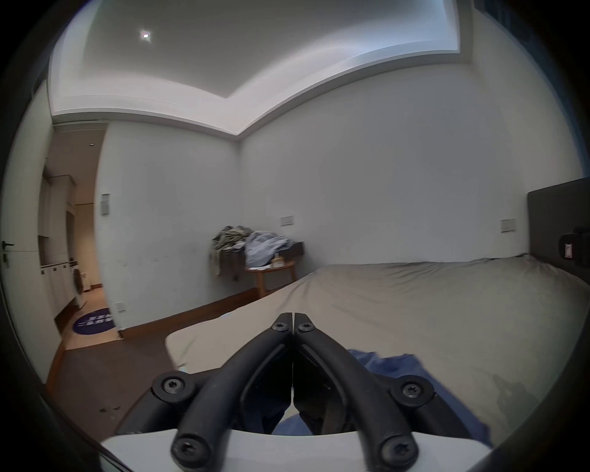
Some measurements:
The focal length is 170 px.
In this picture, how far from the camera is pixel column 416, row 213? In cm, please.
116
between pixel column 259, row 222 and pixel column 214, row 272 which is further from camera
pixel column 259, row 222
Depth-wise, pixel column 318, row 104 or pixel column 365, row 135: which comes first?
pixel column 365, row 135
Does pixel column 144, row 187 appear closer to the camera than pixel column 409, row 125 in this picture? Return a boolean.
False
